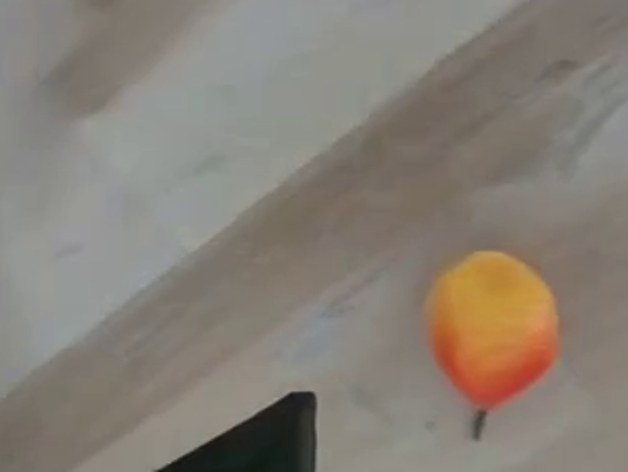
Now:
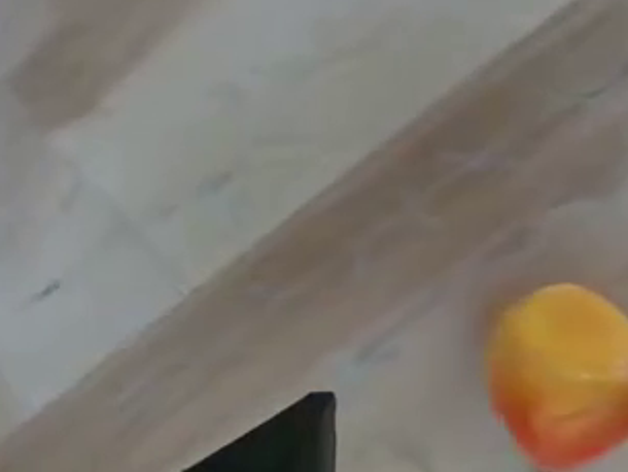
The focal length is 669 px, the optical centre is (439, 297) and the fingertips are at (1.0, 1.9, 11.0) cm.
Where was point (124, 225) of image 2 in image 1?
[131, 199]
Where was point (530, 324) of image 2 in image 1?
[463, 286]
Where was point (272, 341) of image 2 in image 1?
[253, 296]
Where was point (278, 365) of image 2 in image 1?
[258, 317]
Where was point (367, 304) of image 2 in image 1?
[331, 266]
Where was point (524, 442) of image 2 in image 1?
[459, 385]
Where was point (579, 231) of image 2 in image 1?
[505, 209]
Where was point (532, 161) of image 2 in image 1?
[467, 151]
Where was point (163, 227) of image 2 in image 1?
[164, 201]
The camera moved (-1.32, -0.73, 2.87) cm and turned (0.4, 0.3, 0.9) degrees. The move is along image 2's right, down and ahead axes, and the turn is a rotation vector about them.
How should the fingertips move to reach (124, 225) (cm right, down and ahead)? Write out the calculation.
In image 1: (131, 199)
Lens distortion: small
With the camera's turn undone = (131, 199) rotated by (-0.4, -0.3, -0.9) degrees = (126, 208)
Shift in y = 208 − 225 = -17 px
Pixels from centre = 208 − 297 = -89 px
Depth = (focal length × move down − pixels from centre × move ahead) ÷ shift = (669 × (-0.73) − (-89) × 2.87) ÷ (-17) = (-488.37 − (-255.43)) ÷ (-17) = -232.94 ÷ (-17) = 13.7 cm
Right of the camera = (x − centre x) × depth ÷ focal length = (124 − 439) × 13.7 ÷ 669 = -6.5 cm
Down from the camera = (y − centre y) × depth ÷ focal length = (225 − 297) × 13.7 ÷ 669 = -1.5 cm
Offset = (right, down, depth) − fingertips = (-6.5, -1.5, 13.7) − (1.0, 1.9, 11.0) = (-7.5, -3.4, 2.7) cm
Between the fingers? no
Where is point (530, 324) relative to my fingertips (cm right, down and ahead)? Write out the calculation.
In image 1: (463, 286)
Lens distortion: small
With the camera's turn undone = (463, 286) rotated by (-0.4, -0.3, -0.9) degrees = (459, 290)
Shift in x = 459 − 530 = -71 px
Pixels from centre = 459 − 439 = 20 px
Depth = (focal length × move right − pixels from centre × move ahead) ÷ shift = (669 × (-1.32) − 20 × 2.87) ÷ (-71) = (-883.08 − 57.4) ÷ (-71) = -940.48 ÷ (-71) = 13.2 cm
Right of the camera = (x − centre x) × depth ÷ focal length = (530 − 439) × 13.2 ÷ 669 = 1.8 cm
Down from the camera = (y − centre y) × depth ÷ focal length = (324 − 297) × 13.2 ÷ 669 = 0.5 cm
Offset = (right, down, depth) − fingertips = (1.8, 0.5, 13.2) − (1.0, 1.9, 11.0) = (0.8, -1.4, 2.2) cm
Between the fingers? no
